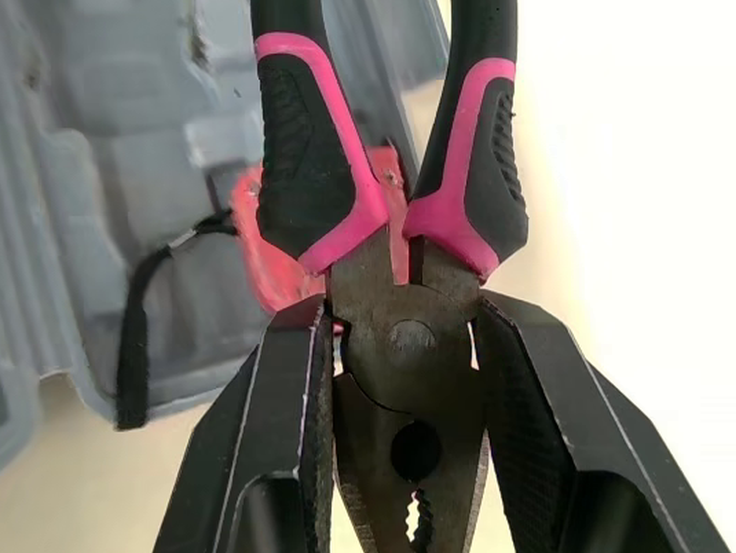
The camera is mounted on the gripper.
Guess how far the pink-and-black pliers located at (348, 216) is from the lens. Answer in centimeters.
The camera is 8.7 centimeters from the pink-and-black pliers located at (348, 216).
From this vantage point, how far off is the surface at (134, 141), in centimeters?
Depth: 16.9 centimeters.
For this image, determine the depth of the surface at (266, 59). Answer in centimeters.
It's roughly 8.9 centimeters from the lens.
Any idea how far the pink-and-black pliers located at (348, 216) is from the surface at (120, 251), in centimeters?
roughly 10.3 centimeters
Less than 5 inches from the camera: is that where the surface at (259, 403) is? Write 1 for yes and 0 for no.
1
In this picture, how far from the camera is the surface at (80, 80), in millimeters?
Its depth is about 167 millimeters.
